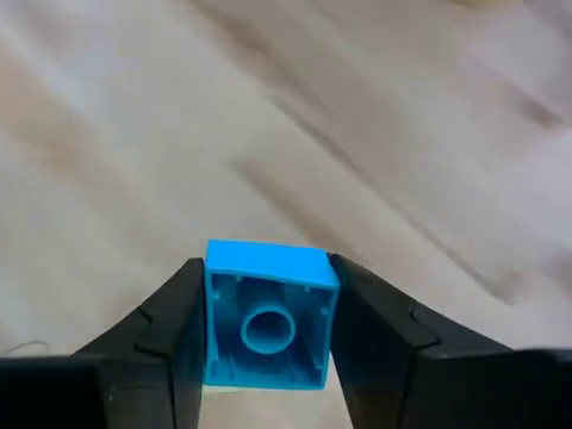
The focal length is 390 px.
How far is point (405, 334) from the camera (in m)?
0.065
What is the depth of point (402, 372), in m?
0.066
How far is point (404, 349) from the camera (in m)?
0.065
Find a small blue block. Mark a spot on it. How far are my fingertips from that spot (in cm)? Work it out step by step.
Where the fingertips would meet: at (272, 278), depth ≈ 10.9 cm
Small blue block: at (271, 312), depth ≈ 9.6 cm
Forward = object depth − fingertip depth = 9.6 − 10.9 = -1.3 cm
Right of the fingertips ≈ -0.2 cm
Down from the fingertips ≈ 0.6 cm
Total distance = √(forward² + right² + down²) = √((-1.3)² + (-0.2)² + 0.6²) = 1.4 cm
